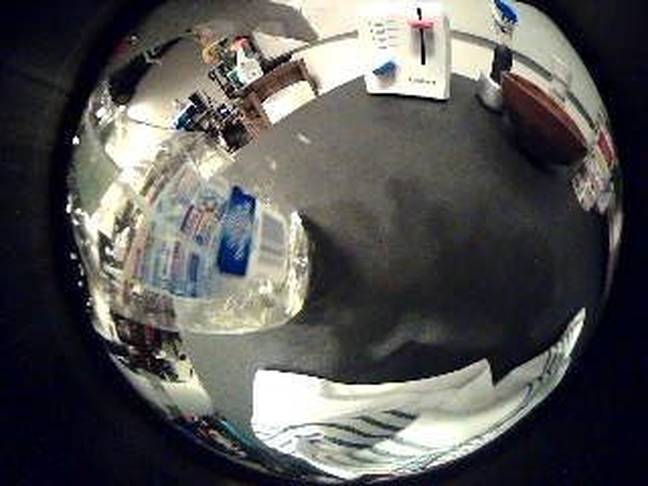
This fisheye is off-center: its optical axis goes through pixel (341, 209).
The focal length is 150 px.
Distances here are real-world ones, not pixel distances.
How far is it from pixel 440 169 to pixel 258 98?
1.007m

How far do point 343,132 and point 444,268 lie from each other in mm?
215

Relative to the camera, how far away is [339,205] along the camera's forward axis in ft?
0.502

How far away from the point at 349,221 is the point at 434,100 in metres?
0.285

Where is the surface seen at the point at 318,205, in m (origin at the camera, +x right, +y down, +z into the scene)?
(-0.027, -0.001, 0.159)

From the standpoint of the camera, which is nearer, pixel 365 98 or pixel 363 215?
pixel 363 215

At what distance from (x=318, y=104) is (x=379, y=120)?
0.575 ft

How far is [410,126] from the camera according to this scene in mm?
194

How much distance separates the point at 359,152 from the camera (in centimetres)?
18.6

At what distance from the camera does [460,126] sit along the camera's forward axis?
0.175 m

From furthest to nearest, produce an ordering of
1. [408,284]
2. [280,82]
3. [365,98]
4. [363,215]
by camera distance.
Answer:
1. [280,82]
2. [365,98]
3. [363,215]
4. [408,284]

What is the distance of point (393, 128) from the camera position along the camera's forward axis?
198 millimetres

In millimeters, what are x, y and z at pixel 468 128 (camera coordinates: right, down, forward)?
(187, -118, 170)

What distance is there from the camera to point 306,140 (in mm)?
231

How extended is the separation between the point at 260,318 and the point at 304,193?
0.441 ft

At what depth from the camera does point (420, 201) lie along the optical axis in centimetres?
13.5

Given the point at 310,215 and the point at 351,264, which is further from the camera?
the point at 310,215

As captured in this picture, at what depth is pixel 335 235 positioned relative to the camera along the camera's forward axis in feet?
0.451

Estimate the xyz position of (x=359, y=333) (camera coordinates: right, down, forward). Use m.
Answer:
(0.011, 0.095, 0.093)

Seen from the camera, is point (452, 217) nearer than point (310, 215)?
Yes

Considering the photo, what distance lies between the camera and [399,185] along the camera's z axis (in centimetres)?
14.9

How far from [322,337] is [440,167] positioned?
199 mm

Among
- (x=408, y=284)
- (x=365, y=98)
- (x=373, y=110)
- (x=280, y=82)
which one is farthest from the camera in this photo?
(x=280, y=82)
